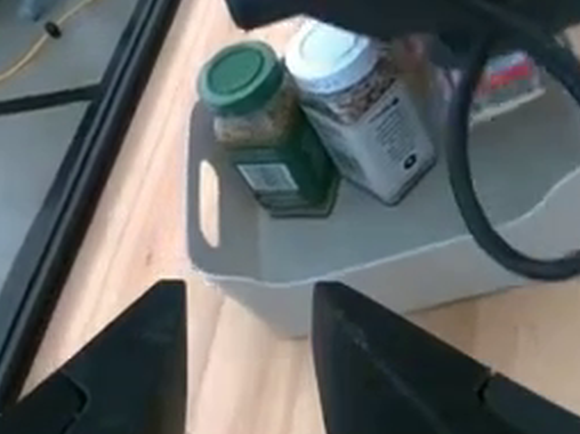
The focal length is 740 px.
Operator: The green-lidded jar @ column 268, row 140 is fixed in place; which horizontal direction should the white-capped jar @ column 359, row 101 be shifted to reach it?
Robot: Left.
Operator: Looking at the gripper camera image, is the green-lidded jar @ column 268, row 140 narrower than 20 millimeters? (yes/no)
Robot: No.
